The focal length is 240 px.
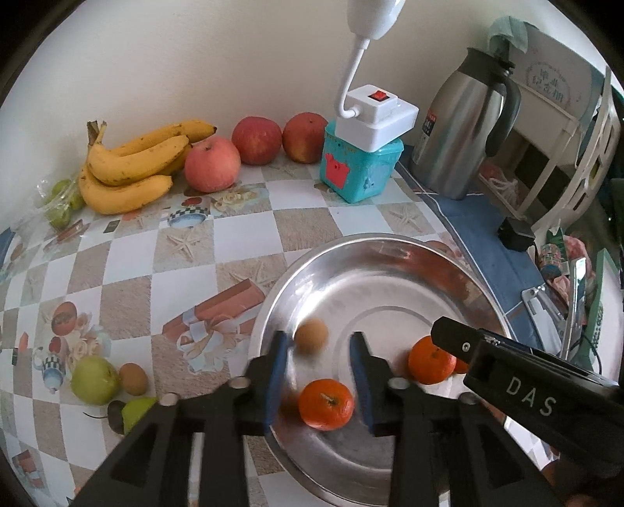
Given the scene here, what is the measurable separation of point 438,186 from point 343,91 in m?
0.283

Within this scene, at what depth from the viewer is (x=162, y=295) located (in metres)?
0.184

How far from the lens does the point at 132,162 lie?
20.3 centimetres

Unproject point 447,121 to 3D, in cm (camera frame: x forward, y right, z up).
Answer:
(27.4, 20.4, 23.7)

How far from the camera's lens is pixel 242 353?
172mm

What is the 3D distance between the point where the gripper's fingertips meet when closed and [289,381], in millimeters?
55

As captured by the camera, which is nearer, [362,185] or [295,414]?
[295,414]

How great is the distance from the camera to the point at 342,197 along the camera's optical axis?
28.9cm

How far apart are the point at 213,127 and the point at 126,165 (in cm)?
13.3

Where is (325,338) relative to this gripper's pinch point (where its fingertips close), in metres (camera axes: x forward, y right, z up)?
(0.053, 0.008, -0.015)

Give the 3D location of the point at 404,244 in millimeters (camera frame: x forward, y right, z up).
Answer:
(218, 85, 29)

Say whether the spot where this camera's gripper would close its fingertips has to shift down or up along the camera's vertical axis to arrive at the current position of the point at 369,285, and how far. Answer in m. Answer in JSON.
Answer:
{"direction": "up", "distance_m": 0.025}

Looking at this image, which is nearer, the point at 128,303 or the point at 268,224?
the point at 128,303

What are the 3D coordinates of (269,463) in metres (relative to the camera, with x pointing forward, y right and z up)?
(0.128, -0.033, -0.133)

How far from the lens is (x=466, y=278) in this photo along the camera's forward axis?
0.208 m

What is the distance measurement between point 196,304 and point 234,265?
5.1 centimetres

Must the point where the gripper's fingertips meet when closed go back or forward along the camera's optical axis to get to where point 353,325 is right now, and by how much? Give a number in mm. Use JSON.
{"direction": "forward", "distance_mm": 67}

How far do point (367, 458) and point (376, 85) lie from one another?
0.522 m

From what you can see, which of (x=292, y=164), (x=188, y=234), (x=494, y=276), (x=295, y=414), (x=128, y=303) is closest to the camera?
(x=295, y=414)

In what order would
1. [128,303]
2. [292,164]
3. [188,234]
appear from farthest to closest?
[292,164]
[188,234]
[128,303]

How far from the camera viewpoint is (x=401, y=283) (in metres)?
0.225

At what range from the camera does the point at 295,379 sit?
0.537 ft

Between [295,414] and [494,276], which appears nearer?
[295,414]

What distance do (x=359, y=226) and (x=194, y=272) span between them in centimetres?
18.3

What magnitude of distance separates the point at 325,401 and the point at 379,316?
9.7 cm

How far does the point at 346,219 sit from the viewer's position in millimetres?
271

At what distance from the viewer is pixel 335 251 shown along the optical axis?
200 mm
